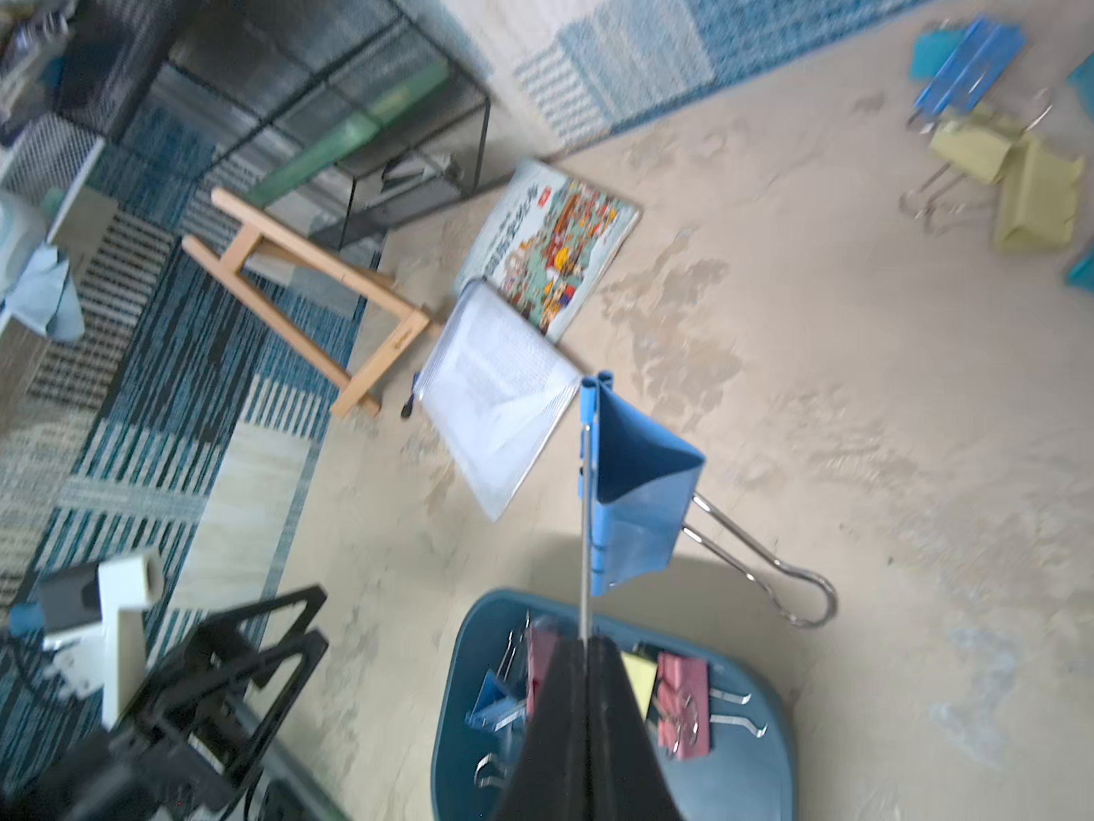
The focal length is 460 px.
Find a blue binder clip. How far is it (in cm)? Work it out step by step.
Pixel: (991, 44)
Opposite edges: (946, 61), (986, 92)
Apparent span = √((986 - 946)² + (92 - 61)²) = 51 px
True span ≈ 3.3 cm
Distance from the camera = focal length × true span / apparent span = 460 × 3.3 / 51 = 29.8 cm
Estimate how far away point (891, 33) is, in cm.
37.6
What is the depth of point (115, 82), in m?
0.451
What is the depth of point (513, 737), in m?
0.376
